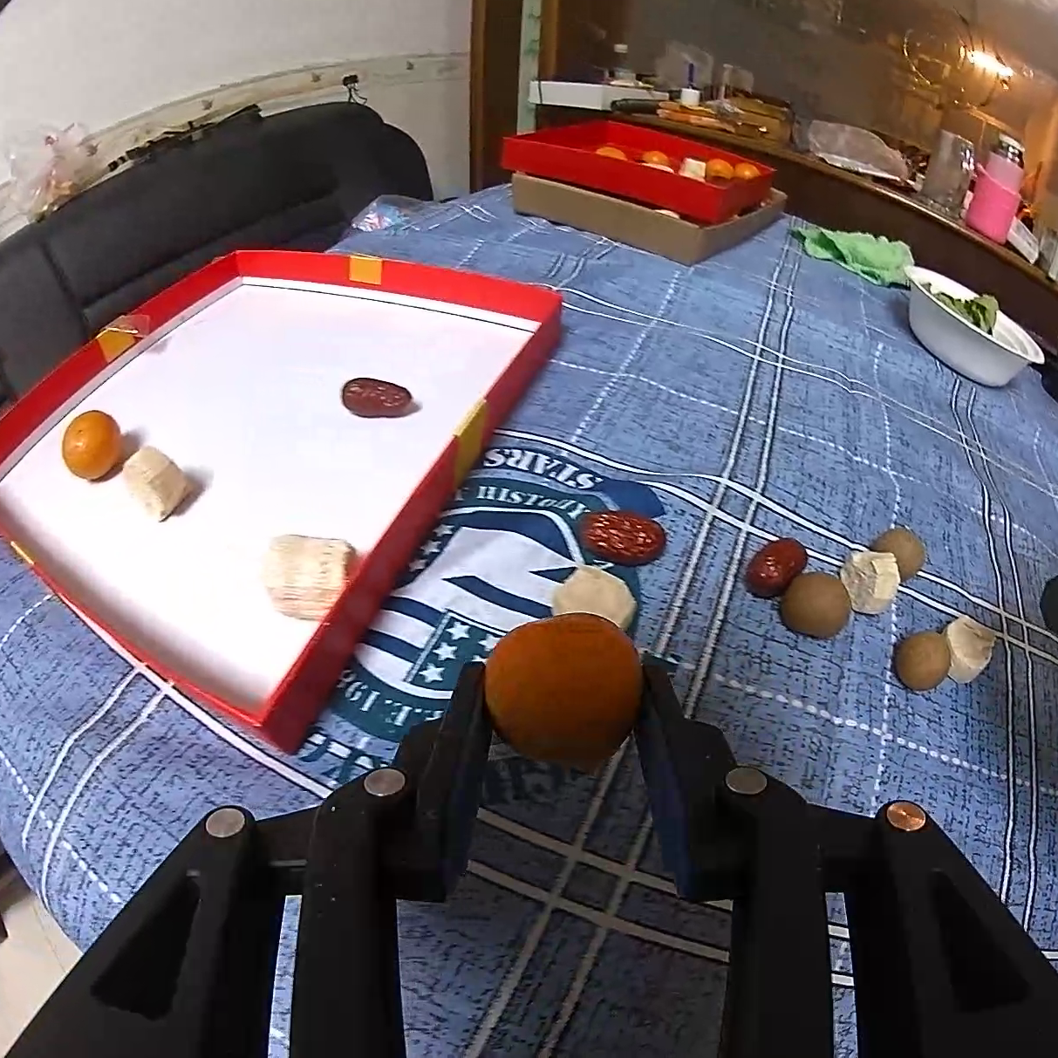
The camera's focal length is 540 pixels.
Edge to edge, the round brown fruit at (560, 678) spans 0.03 m.
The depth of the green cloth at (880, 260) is 0.46 m.
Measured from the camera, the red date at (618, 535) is 0.19 m away.
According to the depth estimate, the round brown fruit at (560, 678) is 0.10 m from the camera.
